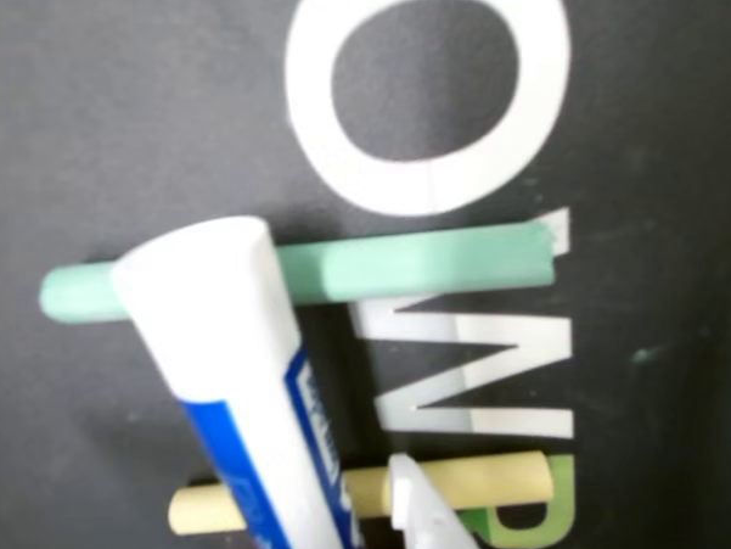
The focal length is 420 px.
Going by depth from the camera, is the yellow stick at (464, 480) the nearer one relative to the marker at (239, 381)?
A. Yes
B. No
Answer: B
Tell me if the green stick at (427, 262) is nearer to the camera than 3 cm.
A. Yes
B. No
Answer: B
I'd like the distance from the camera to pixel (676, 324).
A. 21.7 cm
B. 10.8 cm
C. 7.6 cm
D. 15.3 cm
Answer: C
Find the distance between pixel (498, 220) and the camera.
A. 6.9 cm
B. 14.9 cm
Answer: A
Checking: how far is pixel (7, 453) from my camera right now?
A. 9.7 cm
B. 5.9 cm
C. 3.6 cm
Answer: A
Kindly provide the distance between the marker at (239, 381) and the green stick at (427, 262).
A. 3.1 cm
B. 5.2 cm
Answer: A
